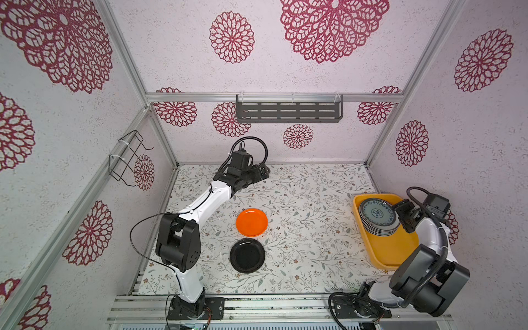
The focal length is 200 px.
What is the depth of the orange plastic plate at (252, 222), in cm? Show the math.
Opposite edges: (241, 211), (263, 233)
Physical size ≈ 15.0 cm
Size in pixels = √((263 - 241)² + (233 - 211)²) = 31 px
Distance from the camera = focal length · physical size / size in pixels = 200 · 15.0 / 31 = 96.8 cm
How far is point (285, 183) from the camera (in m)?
1.151
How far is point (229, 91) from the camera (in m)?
0.949
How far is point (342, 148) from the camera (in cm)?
122.7
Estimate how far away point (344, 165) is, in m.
1.245
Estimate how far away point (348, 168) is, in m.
1.226
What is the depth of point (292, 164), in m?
1.255
